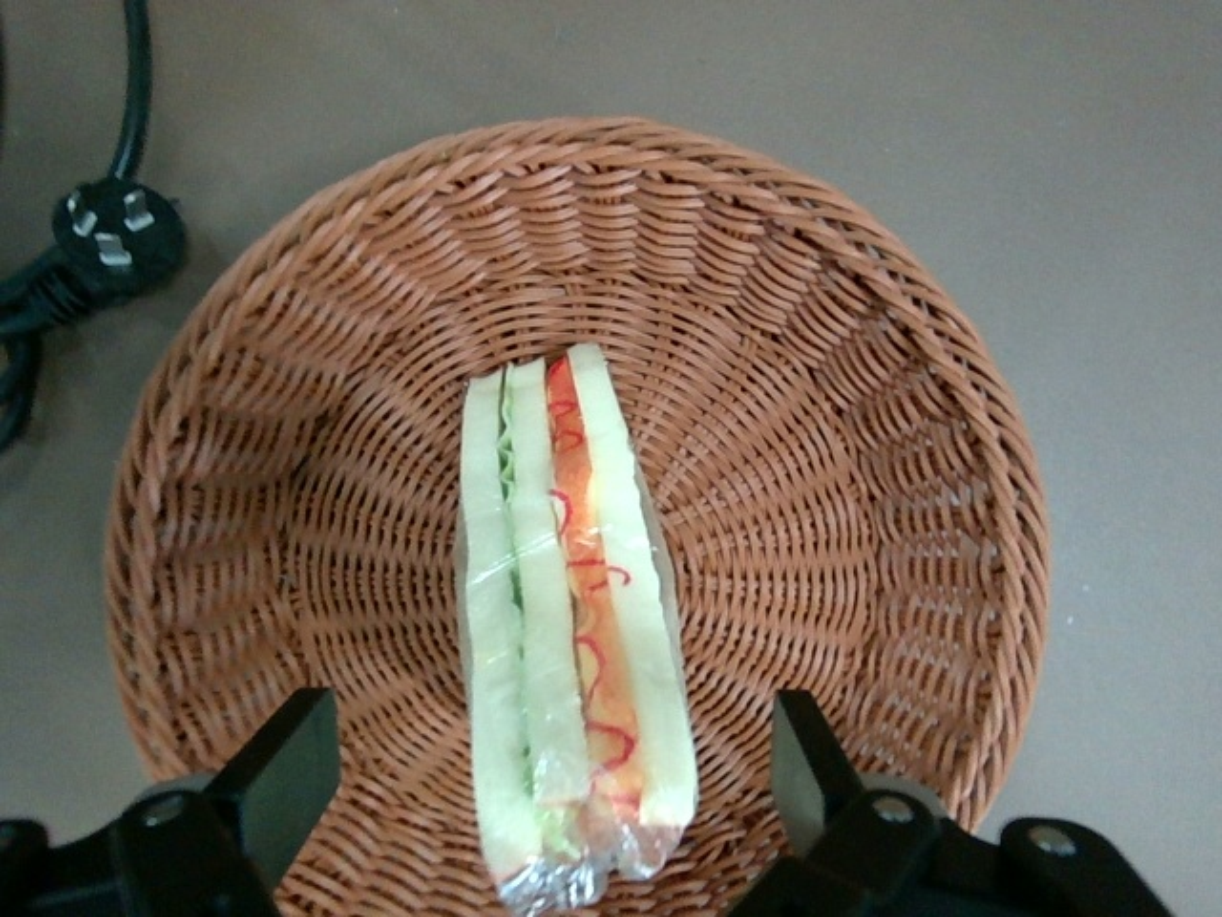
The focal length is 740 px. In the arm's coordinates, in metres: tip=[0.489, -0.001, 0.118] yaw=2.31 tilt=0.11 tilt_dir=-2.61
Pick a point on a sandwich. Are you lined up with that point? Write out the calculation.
Sandwich: at (558, 633)
Spot straight below the gripper: (562, 696)
Error right in the image ~ -0.001 m
Error up in the image ~ 0.011 m
Image right, in the arm's axes = (cos(yaw), sin(yaw)) = (cos(2.31), sin(2.31)) = (-0.674, 0.739)
Image up, in the arm's axes = (-sin(yaw), cos(yaw)) = (-0.739, -0.674)
Move = error right * image right + error up * image up = -0.001 * (-0.674, 0.739) + 0.011 * (-0.739, -0.674) = (-0.007, -0.008) m
Target = tip + move = (0.489, -0.001) + (-0.007, -0.008) = (0.482, -0.009) m
Length of the move = sqrt((-0.007)**2 + (-0.008)**2) = 0.011 m
Lined up (within 0.02 m)? 0.011 < 0.02, so yes
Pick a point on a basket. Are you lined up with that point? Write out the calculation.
Basket: at (860, 480)
Spot straight below the gripper: (562, 696)
Error right in the image ~ 0.104 m
Error up in the image ~ 0.039 m
Image right, in the arm's axes = (cos(yaw), sin(yaw)) = (cos(2.31), sin(2.31)) = (-0.674, 0.739)
Image up, in the arm's axes = (-sin(yaw), cos(yaw)) = (-0.739, -0.674)
Move = error right * image right + error up * image up = 0.104 * (-0.674, 0.739) + 0.039 * (-0.739, -0.674) = (-0.099, 0.051) m
Target = tip + move = (0.489, -0.001) + (-0.099, 0.051) = (0.390, 0.050) m
Length of the move = sqrt((-0.099)**2 + 0.051**2) = 0.111 m
Lined up (within 0.02 m)? 0.111 >= 0.02, so no
